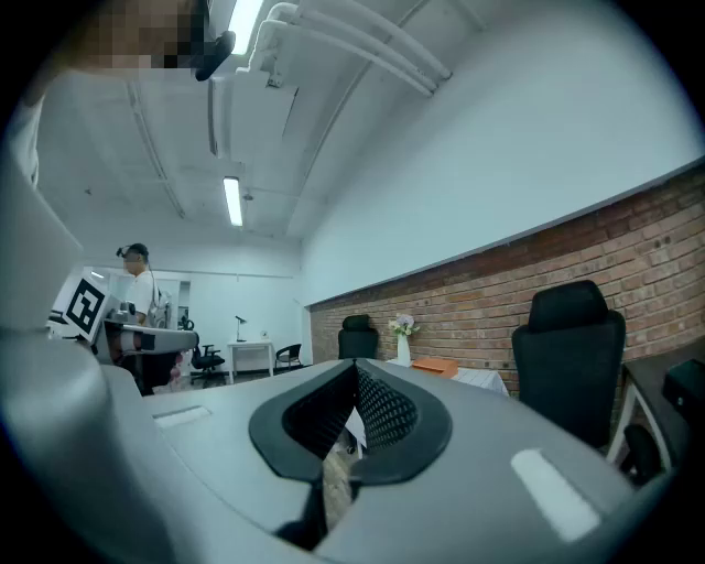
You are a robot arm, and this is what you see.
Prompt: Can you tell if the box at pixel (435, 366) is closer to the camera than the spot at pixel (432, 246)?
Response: yes

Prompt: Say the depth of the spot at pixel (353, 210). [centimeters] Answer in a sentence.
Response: The camera sees the spot at pixel (353, 210) at a depth of 185.5 cm.

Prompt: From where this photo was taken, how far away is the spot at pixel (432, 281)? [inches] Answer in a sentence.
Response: From the viewpoint of this photo, the spot at pixel (432, 281) is 43.4 in away.

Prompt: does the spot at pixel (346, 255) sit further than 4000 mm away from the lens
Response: no

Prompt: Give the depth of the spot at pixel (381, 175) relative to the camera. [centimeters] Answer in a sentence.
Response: From the viewpoint of this photo, the spot at pixel (381, 175) is 141.0 cm away.

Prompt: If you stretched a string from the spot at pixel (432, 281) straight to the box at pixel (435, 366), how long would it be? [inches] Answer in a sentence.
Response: The estimated distance from the box at pixel (435, 366) to the spot at pixel (432, 281) is 22.1 in.

